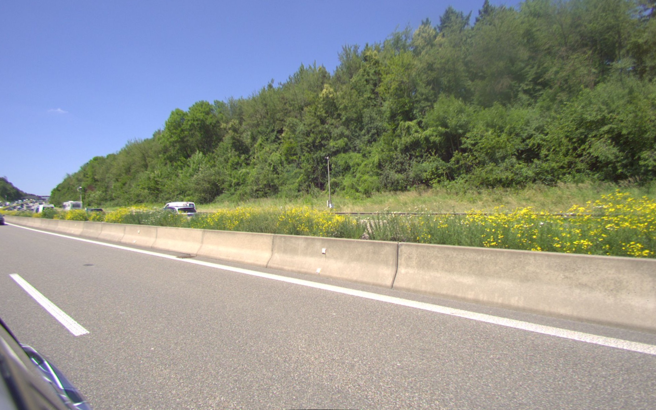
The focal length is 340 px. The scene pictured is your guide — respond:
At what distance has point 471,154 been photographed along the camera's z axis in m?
31.9

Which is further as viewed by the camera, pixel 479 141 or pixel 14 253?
pixel 479 141

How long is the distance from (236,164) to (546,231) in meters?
60.5

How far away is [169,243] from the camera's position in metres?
12.3

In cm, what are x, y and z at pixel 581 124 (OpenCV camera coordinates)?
(1992, -591, 2627)

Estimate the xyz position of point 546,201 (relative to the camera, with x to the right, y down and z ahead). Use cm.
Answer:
(1581, -19, 2414)

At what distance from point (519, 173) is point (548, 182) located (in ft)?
7.05

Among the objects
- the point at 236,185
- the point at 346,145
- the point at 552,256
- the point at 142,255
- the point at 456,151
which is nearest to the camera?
the point at 552,256

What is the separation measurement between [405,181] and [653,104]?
19.0m

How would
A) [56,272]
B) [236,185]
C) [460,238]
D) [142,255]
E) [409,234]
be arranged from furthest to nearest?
[236,185] → [142,255] → [56,272] → [409,234] → [460,238]

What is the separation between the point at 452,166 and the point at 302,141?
2774 centimetres

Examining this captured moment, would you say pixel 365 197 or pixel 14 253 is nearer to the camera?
pixel 14 253

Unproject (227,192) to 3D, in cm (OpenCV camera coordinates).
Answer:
(-1674, -198, 5997)

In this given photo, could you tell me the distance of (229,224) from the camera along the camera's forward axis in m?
10.4

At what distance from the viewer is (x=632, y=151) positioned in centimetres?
2543

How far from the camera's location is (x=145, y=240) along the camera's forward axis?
13.6m

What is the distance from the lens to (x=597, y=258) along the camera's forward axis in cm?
432

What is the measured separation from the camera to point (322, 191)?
47751mm

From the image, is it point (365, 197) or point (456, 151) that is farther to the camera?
point (365, 197)

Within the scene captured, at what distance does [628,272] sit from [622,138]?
88.0 ft

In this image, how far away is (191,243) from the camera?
11.1m

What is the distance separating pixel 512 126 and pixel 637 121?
8.26 m

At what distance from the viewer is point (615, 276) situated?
4.12 meters
